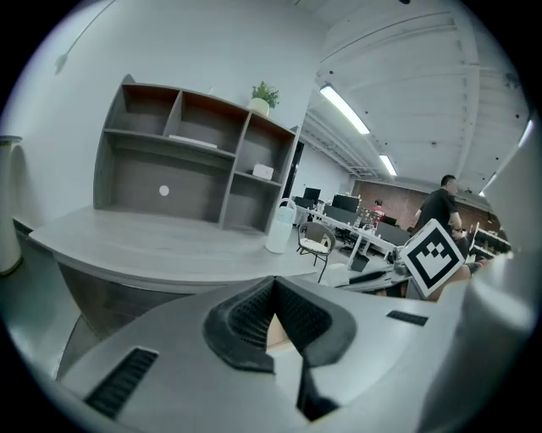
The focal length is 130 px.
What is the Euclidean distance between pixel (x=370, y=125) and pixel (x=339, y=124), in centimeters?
69.1 centimeters.
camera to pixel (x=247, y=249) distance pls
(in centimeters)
45.5 centimeters.
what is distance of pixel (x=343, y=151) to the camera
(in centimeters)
352.6 centimeters.
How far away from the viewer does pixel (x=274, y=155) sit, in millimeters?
676 millimeters.
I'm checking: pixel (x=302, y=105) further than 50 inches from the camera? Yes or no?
No.
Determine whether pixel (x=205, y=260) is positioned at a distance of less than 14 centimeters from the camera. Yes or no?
No.
